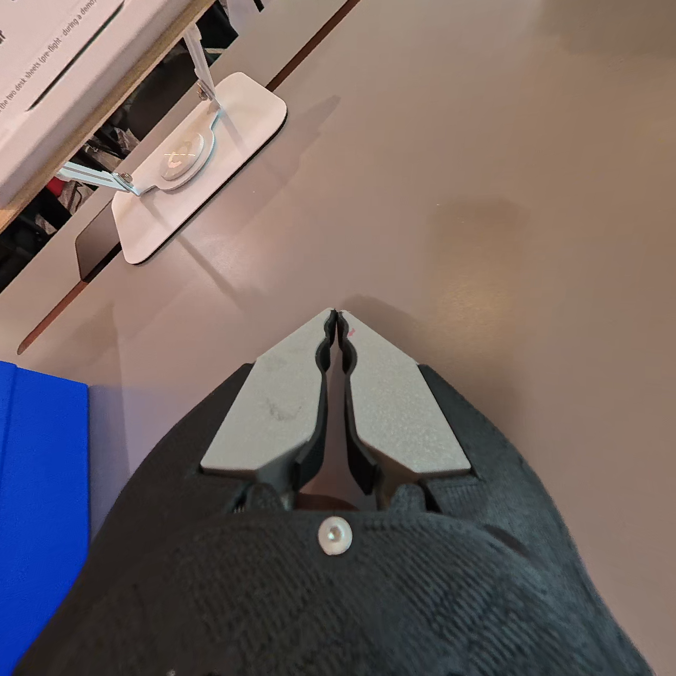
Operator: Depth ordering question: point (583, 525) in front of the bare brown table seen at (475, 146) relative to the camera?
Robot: yes
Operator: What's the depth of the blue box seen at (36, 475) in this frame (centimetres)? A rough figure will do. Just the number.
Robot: 19
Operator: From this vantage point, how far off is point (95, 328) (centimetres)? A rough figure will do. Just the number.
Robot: 29
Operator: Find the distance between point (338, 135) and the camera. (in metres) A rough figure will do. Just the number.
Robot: 0.23
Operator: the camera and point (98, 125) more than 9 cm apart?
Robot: yes
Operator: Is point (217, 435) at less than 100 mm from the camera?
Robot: yes
